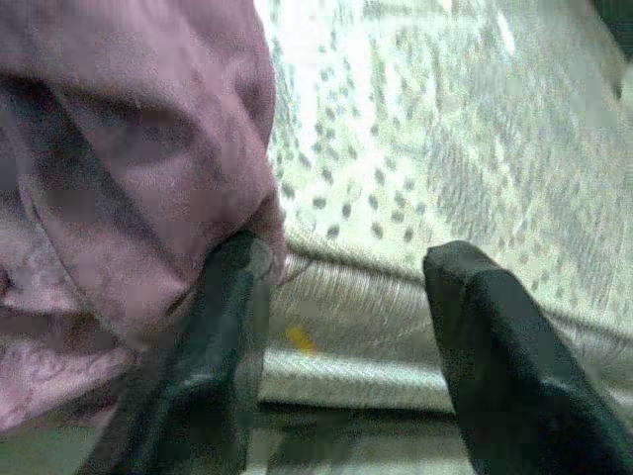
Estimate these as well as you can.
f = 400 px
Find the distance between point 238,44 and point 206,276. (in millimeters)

51 mm

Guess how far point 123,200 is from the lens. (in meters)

0.08 m

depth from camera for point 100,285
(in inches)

3 in

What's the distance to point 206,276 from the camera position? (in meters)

0.07 m

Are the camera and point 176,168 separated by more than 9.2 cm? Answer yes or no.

No

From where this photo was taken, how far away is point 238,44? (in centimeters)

9 cm

